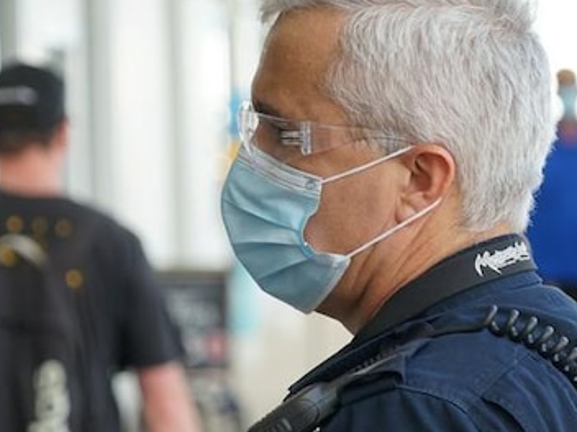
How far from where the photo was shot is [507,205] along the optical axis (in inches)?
92.3

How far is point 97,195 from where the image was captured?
12.6 meters

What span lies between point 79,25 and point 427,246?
13.2 meters

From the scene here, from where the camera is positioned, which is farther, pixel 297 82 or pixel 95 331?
pixel 95 331

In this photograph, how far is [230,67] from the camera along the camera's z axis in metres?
24.2

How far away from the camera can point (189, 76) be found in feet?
61.3

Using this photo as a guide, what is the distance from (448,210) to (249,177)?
0.26m

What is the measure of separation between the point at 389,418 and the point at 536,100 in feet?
1.53

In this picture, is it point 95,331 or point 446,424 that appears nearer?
point 446,424

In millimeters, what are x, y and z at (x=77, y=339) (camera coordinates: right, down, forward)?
(-449, 264, 4791)

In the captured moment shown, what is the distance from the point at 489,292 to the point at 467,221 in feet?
0.26

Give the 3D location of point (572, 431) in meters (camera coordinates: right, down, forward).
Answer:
(0.27, 0.20, 2.12)

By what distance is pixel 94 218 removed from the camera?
192 inches

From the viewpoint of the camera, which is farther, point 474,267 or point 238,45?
point 238,45

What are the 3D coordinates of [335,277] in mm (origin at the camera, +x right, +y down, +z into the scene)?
(50, 66, 2398)

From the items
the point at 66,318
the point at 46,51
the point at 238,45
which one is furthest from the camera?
the point at 238,45

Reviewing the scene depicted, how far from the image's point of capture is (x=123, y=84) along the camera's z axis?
17.6m

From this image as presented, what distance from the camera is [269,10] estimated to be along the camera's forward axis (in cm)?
242

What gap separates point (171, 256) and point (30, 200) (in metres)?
14.1

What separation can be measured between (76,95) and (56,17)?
0.72 metres

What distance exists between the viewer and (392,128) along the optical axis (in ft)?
7.47

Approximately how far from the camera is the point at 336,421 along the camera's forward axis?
6.84 ft

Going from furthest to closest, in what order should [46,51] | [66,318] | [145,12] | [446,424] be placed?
[145,12] > [46,51] > [66,318] > [446,424]
